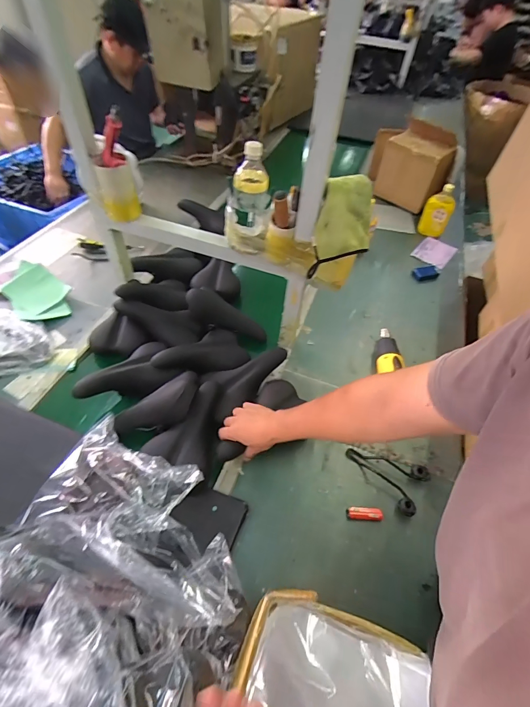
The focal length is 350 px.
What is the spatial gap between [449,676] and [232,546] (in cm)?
44.5

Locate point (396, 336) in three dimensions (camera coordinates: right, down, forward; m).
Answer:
(0.417, -0.053, 1.101)

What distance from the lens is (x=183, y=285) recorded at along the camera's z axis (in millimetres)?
1115

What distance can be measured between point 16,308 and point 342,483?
3.508 feet

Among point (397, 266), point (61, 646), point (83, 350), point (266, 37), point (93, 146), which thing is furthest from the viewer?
point (266, 37)

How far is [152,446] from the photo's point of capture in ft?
2.349

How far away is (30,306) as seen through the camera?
106.8 cm

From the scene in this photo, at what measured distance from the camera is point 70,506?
0.644 metres

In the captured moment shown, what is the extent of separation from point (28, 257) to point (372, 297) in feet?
4.175

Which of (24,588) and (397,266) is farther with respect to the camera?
(397,266)

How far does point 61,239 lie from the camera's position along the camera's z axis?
1354mm

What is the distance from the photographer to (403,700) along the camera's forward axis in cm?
51.6

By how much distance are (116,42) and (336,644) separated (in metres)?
2.310

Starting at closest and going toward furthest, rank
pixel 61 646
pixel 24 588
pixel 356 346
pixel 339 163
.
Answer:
pixel 61 646 → pixel 24 588 → pixel 356 346 → pixel 339 163

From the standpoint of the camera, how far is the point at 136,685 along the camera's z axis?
1.383 feet

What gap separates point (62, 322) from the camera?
1073mm

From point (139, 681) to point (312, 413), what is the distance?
40.8 cm

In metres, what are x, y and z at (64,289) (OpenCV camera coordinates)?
(-0.633, -0.201, 1.100)

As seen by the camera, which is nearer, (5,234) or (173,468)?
(173,468)

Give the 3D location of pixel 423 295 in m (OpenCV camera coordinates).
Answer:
(0.552, -0.203, 1.218)

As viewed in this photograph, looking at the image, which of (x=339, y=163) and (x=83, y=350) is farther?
(x=339, y=163)

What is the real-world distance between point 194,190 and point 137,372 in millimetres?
1390

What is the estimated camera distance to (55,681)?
0.392 meters
